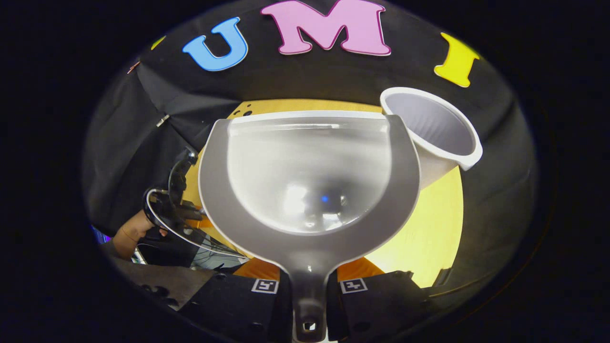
Depth estimate for the dustpan at pixel x=310, y=181, please. [inches]
6.1
The spot at x=310, y=279 vs the spot at x=312, y=243: is the first one nearer the camera?
yes
what is distance of the spot at x=268, y=127 to the camera
[inches]
5.9
How far does the camera sit from the spot at x=289, y=152, in inches?
6.2
How far from the camera would you say the spot at x=308, y=232 is, in inches?
5.5
At what distance from the camera does the spot at x=378, y=104 appear, in inches?
15.7
Depth estimate for the spot at x=307, y=183, please. [inches]
6.1
